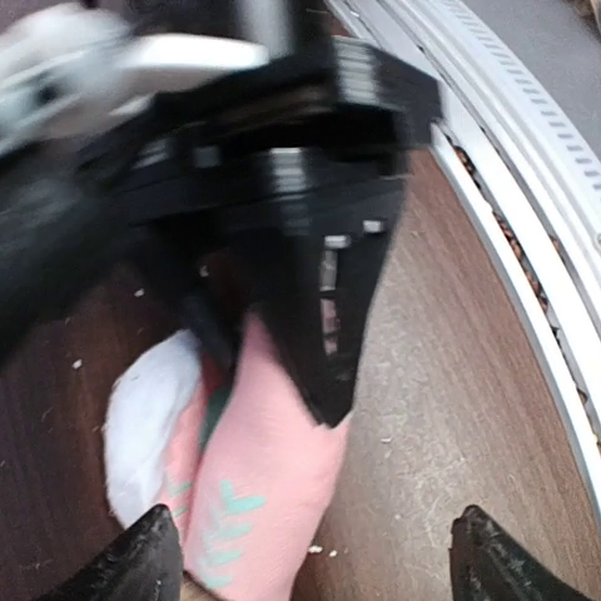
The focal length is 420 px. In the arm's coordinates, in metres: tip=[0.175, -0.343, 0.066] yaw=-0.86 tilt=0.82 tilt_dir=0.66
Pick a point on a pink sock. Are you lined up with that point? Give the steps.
Pink sock: at (256, 488)
Spot straight below the gripper: (309, 518)
Gap right in the image: about -0.018 m
Gap up in the image: about 0.010 m
Image right, in the arm's axes = (cos(yaw), sin(yaw)) = (cos(-0.86), sin(-0.86)) = (0.652, -0.758)
Image up, in the arm's axes = (-sin(yaw), cos(yaw)) = (0.758, 0.652)
Move = gap right * image right + gap up * image up = -0.018 * (0.652, -0.758) + 0.010 * (0.758, 0.652) = (-0.004, 0.020) m
Goal = tip + move = (0.175, -0.343) + (-0.004, 0.020) = (0.171, -0.323) m
Distance to move = sqrt((-0.004)^2 + 0.020^2) = 0.02040 m
Lined up (within 0.02 m)? 0.02040 >= 0.02, so no
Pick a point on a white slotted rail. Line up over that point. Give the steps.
White slotted rail: at (550, 263)
Spot straight below the gripper: (309, 518)
Gap right in the image: about 0.127 m
Gap up in the image: about 0.116 m
Image right, in the arm's axes = (cos(yaw), sin(yaw)) = (cos(-0.86), sin(-0.86)) = (0.652, -0.758)
Image up, in the arm's axes = (-sin(yaw), cos(yaw)) = (0.758, 0.652)
Move = gap right * image right + gap up * image up = 0.127 * (0.652, -0.758) + 0.116 * (0.758, 0.652) = (0.171, -0.021) m
Goal = tip + move = (0.175, -0.343) + (0.171, -0.021) = (0.346, -0.364) m
Distance to move = sqrt(0.171^2 + (-0.021)^2) = 0.172 m
Already lined up (within 0.02 m)? 0.172 >= 0.02, so no
